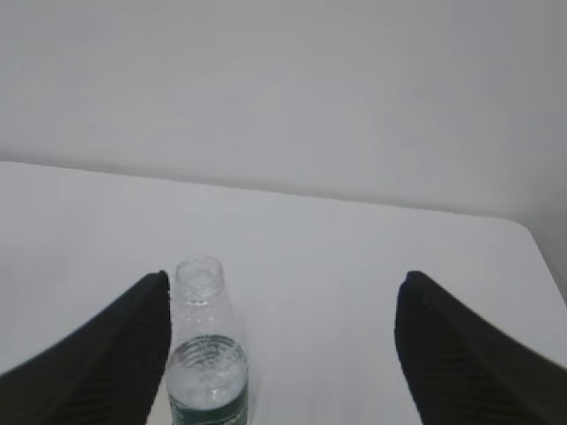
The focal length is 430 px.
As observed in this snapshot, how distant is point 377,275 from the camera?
50.5 centimetres

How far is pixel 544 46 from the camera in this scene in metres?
0.48

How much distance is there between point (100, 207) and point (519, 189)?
563 millimetres

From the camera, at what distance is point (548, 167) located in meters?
0.56

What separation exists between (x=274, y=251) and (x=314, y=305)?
9.3 centimetres

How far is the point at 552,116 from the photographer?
0.52m

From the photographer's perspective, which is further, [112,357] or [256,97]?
[256,97]

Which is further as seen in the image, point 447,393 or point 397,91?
point 397,91

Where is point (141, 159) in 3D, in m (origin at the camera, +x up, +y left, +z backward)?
(0.055, 0.216, -0.653)

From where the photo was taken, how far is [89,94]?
0.60m

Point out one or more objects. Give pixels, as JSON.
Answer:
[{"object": "water bottle", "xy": [205, 353]}]

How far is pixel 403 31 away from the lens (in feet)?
1.62

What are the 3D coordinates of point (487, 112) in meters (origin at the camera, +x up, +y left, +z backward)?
(0.103, -0.246, -0.532)

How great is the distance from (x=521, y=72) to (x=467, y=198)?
0.18 meters

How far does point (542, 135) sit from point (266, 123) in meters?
0.34

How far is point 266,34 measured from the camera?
516 millimetres

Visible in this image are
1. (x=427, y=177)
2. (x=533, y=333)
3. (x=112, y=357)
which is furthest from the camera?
(x=427, y=177)

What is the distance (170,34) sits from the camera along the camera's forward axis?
53.3 centimetres
